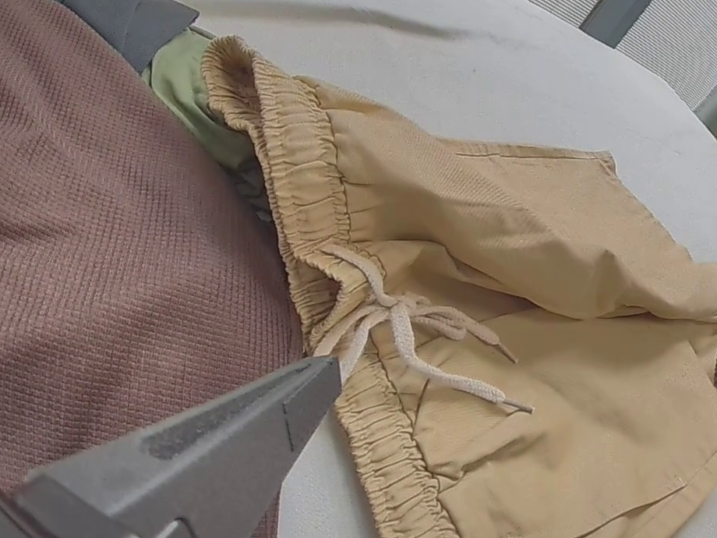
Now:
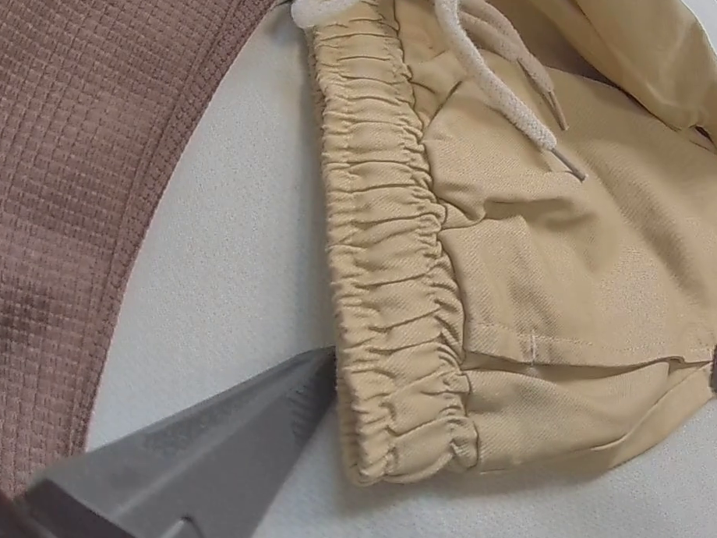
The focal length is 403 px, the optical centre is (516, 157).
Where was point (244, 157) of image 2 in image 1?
[311, 480]
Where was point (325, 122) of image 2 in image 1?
[353, 451]
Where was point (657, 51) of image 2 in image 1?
[578, 287]
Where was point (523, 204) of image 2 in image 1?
[488, 456]
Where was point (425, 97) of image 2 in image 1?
[408, 400]
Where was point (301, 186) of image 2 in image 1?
[348, 487]
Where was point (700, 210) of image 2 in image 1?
[639, 379]
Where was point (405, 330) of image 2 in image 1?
out of view
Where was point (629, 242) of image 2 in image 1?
[583, 433]
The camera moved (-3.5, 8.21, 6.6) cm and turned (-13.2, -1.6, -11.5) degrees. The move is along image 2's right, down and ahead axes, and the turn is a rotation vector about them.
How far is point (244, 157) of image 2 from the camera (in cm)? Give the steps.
Same point in image 1: (311, 480)
Lens distortion: too large to triangulate
Estimated depth ≈ 8.8 cm
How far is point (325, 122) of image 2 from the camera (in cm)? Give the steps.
Same point in image 1: (353, 451)
Lens distortion: too large to triangulate
Estimated depth ≈ 10.0 cm
